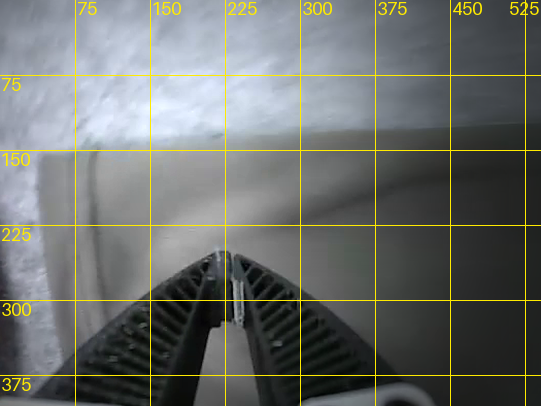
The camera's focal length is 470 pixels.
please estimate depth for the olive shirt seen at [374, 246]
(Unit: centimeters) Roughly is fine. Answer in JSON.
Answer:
{"result_cm": 21}
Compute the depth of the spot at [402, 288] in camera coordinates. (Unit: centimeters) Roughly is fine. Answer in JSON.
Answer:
{"result_cm": 21}
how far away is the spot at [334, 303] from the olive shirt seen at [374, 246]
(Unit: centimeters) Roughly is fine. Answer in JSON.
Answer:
{"result_cm": 3}
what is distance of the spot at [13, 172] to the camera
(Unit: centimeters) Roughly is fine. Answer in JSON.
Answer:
{"result_cm": 19}
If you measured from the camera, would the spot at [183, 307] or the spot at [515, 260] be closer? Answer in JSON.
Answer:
{"result": "spot at [183, 307]"}
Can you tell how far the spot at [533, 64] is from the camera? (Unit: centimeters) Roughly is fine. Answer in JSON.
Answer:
{"result_cm": 21}
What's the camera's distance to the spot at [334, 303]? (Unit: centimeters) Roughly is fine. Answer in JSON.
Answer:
{"result_cm": 20}
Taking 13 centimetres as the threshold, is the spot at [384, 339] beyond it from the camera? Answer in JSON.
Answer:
{"result": true}
